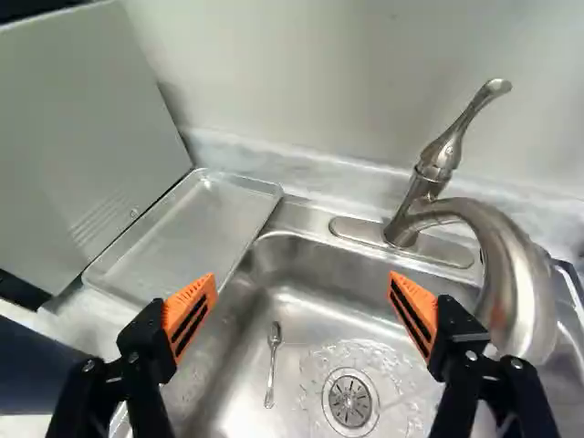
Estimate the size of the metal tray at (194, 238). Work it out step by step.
True size: about 32.2 cm
Opposite edges: (130, 300), (257, 180)
Size in the image = sqrt((257 - 130)^2 + (300 - 180)^2) = 175 px
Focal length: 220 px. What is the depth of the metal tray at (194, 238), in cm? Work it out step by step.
Depth = focal length * true size / size in the image = 220 * 32.2 / 175 = 40.5 cm
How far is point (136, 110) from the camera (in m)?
0.36
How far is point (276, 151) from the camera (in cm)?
46.1
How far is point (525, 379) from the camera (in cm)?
9.1
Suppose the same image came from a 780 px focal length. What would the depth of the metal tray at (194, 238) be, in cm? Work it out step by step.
Depth = focal length * true size / size in the image = 780 * 32.2 / 175 = 143.5 cm
